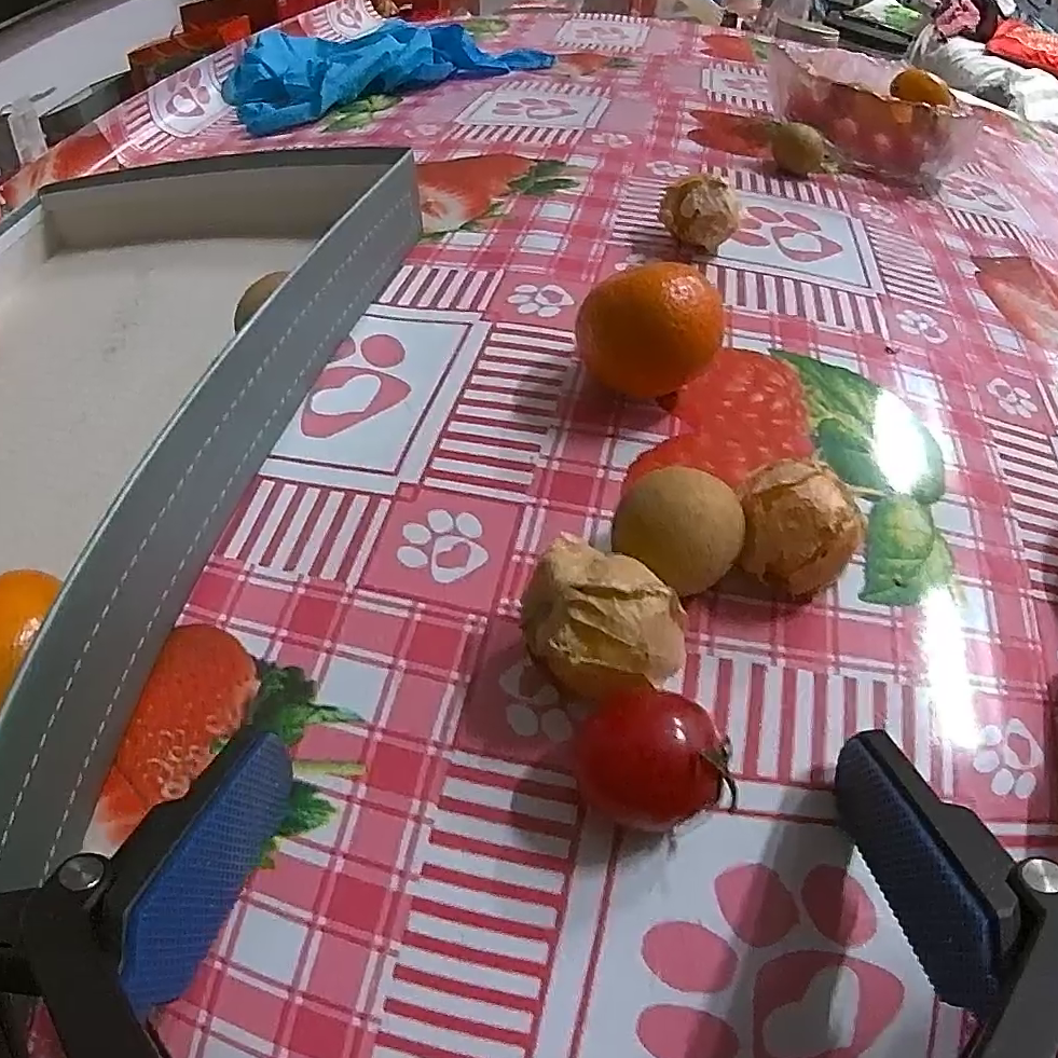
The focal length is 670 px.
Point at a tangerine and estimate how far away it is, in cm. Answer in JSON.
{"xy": [650, 329], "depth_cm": 14.6}
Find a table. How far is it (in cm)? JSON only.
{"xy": [772, 1046], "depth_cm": 8.3}
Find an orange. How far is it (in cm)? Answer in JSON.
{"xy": [1, 644], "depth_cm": 8.8}
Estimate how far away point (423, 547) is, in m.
0.141
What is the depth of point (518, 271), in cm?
20.6
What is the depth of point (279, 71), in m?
0.336
